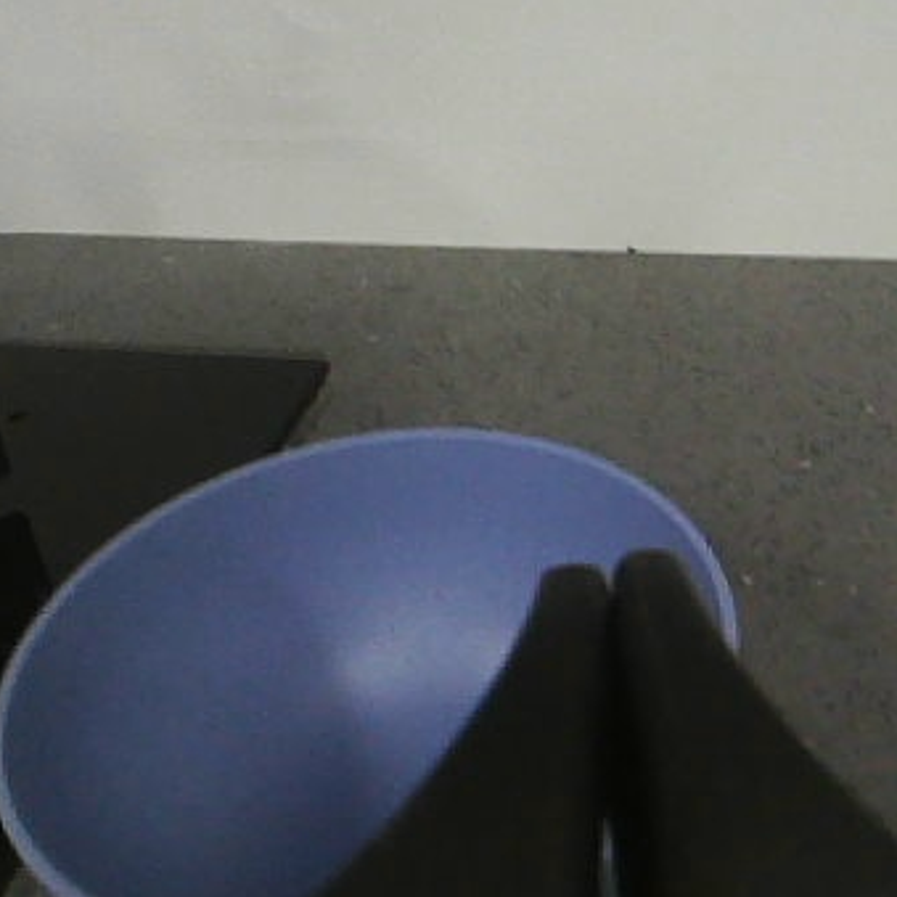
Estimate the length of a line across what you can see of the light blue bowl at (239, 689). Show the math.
Real span: about 14.5 cm
Edges: (17, 846), (615, 468)
Apparent span = sqrt((615 - 17)^2 + (846 - 468)^2) = 707 px
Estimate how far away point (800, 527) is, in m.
0.40
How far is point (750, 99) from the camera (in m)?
0.54
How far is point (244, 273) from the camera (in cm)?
55.8
